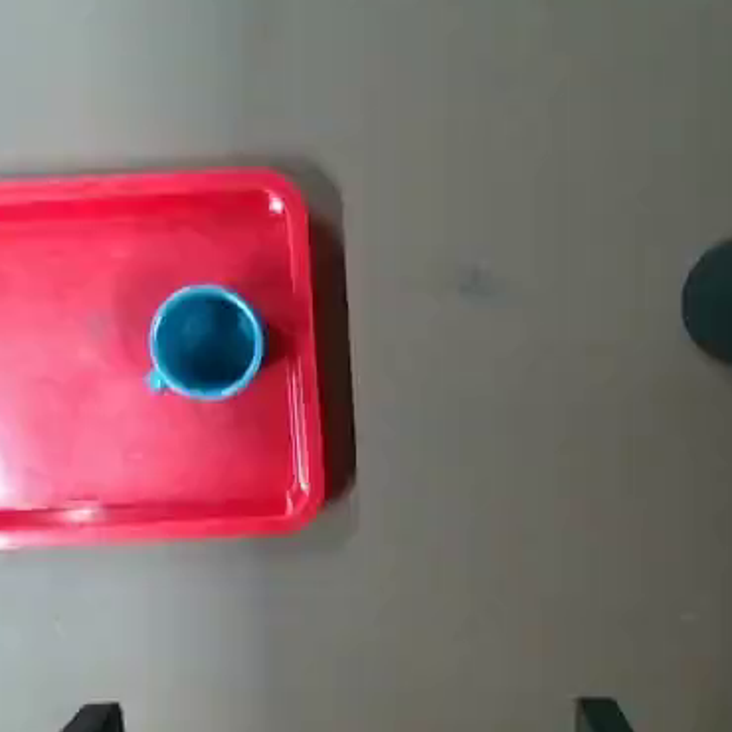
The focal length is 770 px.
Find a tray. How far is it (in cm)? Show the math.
Pixel: (2, 297)
Edges: (72, 178), (93, 541)
Size in the image = √((93 - 72)² + (541 - 178)²) = 364 px
Actual size ≈ 26.3 cm
Depth = focal length · actual size / size in the image = 770 · 26.3 / 364 = 55.6 cm
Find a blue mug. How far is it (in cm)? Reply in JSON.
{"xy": [204, 331], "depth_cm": 56.6}
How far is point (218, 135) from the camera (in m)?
0.557
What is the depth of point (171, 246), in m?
0.568
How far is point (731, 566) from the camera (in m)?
0.617
